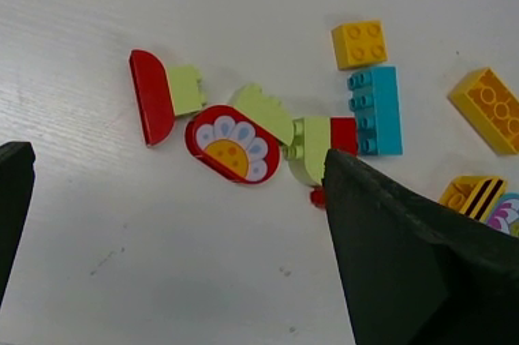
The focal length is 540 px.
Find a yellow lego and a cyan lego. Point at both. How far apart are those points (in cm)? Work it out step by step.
Yellow lego: pixel (480, 97), depth ≈ 40.5 cm
Cyan lego: pixel (374, 104), depth ≈ 37.5 cm
Gap in the image plane ≈ 9.0 cm
Depth gap = 40.5 - 37.5 = 3.0 cm
Straight-line distance = √(gap in the image plane² + depth gap²) = √(9.0² + 3.0²) = 9.5 cm
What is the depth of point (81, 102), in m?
0.366
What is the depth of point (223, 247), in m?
0.373
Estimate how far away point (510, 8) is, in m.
0.443
